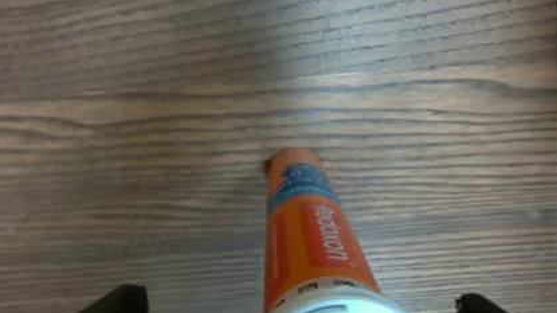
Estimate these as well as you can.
### What's the depth to the point at (113, 245)?
A) 11.3 cm
B) 21.6 cm
B

### Depth reading at the point at (407, 186)?
A) 21.2 cm
B) 11.9 cm
A

### So how far away from us is the point at (372, 27) in this picture?
A) 2.0 cm
B) 19.4 cm
C) 4.3 cm
D) 9.1 cm
B

### In this picture, how far from the camera is the point at (150, 43)?
A) 32.8 cm
B) 55.3 cm
C) 93.2 cm
D) 19.4 cm
D

### How far does the point at (403, 11) lie from the point of view of this shot?
A) 19.2 cm
B) 1.8 cm
C) 8.8 cm
D) 4.0 cm
A

